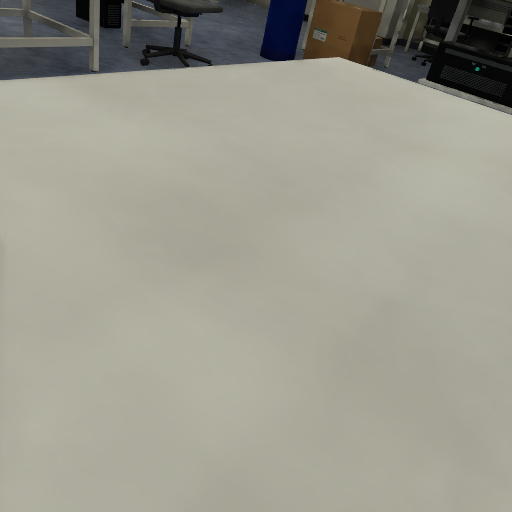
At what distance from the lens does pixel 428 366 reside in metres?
0.242

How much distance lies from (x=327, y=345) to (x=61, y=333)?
0.415 ft

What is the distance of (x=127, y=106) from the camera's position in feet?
1.565

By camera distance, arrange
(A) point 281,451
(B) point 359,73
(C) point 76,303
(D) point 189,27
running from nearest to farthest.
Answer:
(A) point 281,451 < (C) point 76,303 < (B) point 359,73 < (D) point 189,27

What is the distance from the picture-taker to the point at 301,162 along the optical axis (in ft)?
1.457

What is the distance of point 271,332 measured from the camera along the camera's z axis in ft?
0.785

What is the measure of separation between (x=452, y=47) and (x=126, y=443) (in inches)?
91.78

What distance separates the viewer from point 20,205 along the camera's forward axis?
290 millimetres

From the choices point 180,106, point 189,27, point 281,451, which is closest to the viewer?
point 281,451

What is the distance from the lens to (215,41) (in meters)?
4.768

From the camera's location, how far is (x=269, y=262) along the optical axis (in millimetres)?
292

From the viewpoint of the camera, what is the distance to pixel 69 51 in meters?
3.353

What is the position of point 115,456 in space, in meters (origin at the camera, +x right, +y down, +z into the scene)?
(-0.050, 0.071, 0.169)

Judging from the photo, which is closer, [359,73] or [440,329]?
[440,329]

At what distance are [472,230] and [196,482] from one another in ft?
1.045

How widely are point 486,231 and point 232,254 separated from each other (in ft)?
0.766

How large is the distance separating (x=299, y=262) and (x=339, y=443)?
0.423ft

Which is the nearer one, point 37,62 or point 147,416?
point 147,416

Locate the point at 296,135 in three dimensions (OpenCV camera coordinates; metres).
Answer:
(0.043, -0.129, 0.507)

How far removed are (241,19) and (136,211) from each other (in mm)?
6957

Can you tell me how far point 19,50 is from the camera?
312.7 centimetres

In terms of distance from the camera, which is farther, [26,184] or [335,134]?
[335,134]

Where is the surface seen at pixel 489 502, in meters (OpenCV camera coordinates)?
(0.090, 0.095, 0.183)
